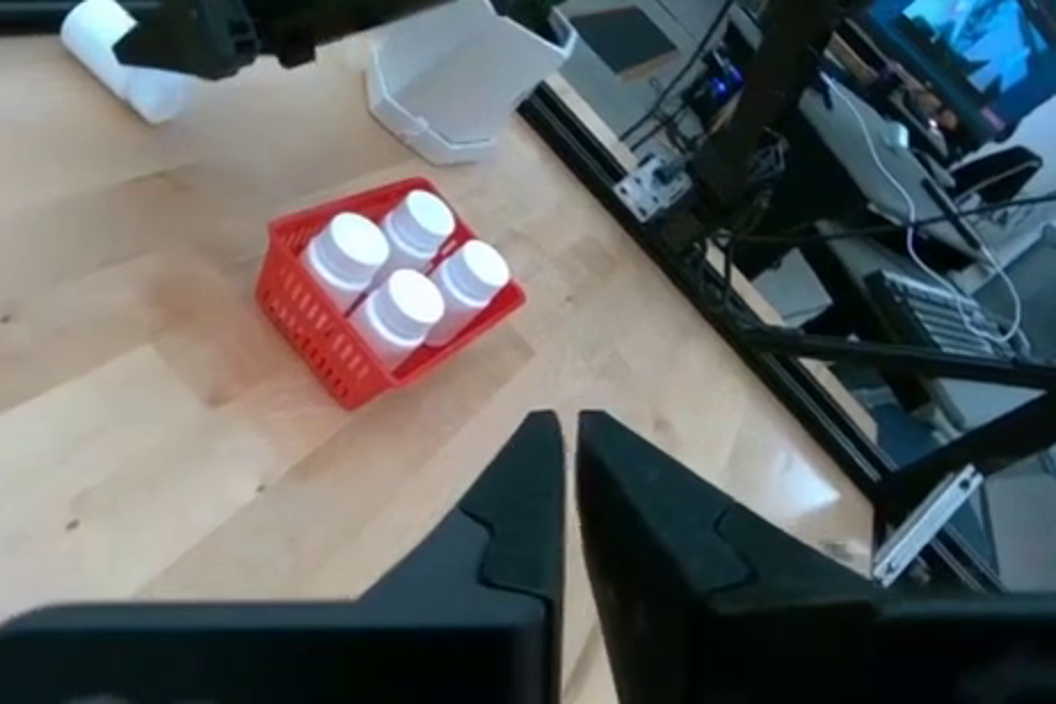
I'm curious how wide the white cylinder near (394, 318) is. ~46 mm.
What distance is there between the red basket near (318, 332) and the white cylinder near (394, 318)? ~43 mm.
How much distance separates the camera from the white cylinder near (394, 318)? ~397 mm.
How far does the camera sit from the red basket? ~404 mm.
